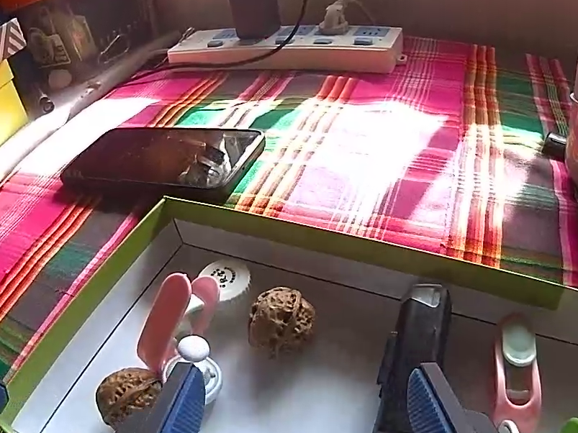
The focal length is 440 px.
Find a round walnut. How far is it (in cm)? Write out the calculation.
Location: (283, 316)
Opposite edges: (249, 321), (314, 321)
Size in pixels = 314 - 249 = 65 px
Actual size ~ 2.7 cm
Depth = focal length * actual size / size in pixels = 440 * 2.7 / 65 = 18.3 cm
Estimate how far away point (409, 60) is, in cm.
41.3
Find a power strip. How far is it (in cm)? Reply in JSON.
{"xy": [371, 49], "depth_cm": 37.8}
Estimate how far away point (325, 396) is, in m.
0.180
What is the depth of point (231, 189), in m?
0.279
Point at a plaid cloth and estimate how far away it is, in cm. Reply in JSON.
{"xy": [422, 154], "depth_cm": 29.1}
